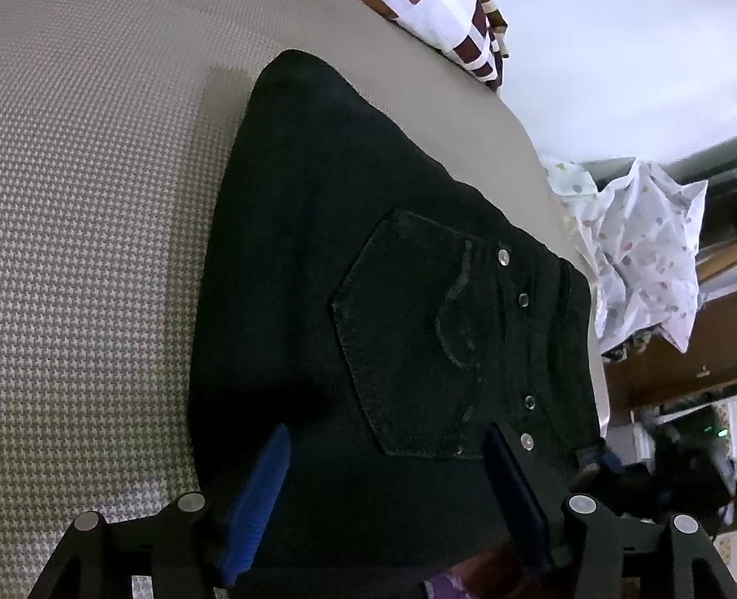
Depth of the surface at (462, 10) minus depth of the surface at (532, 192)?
-154 millimeters.
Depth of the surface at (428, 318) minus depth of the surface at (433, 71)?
-225 millimeters.
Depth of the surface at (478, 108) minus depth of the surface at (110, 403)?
380 millimeters.
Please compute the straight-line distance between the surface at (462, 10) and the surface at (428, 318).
448 millimeters.
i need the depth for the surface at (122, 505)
85 millimeters.
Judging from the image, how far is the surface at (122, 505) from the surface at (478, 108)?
561 millimeters.
